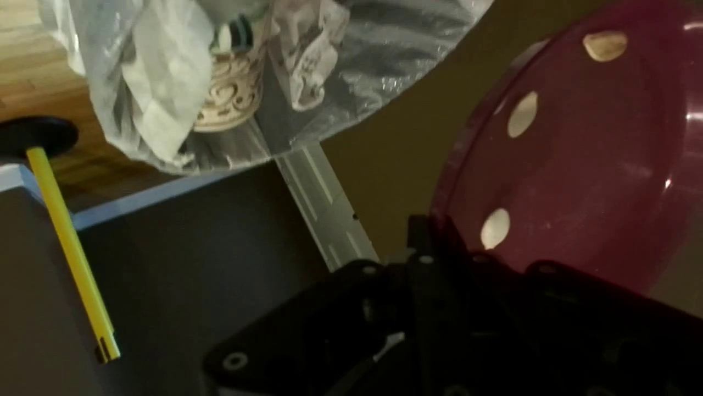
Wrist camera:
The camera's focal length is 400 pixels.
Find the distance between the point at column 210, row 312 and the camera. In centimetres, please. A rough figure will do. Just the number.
309
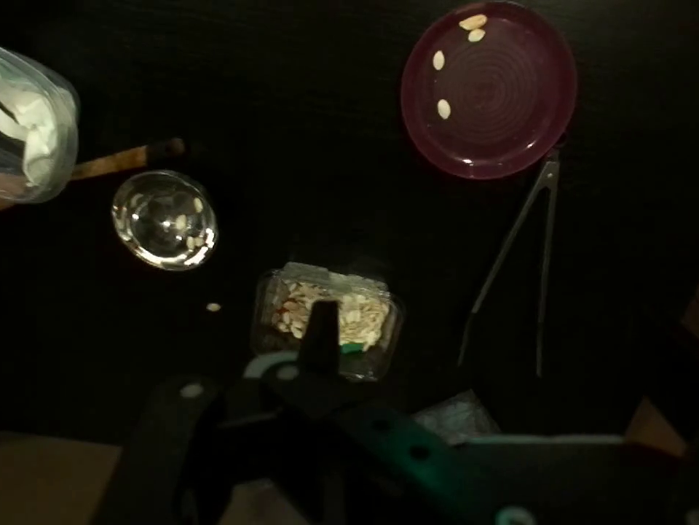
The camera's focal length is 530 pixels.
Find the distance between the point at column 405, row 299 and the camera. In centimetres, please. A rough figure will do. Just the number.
71
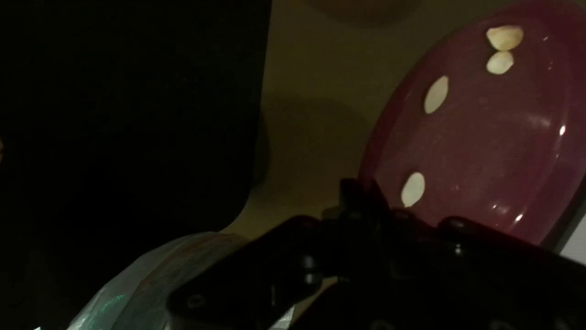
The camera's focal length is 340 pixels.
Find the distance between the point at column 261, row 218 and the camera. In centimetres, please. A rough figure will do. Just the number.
82
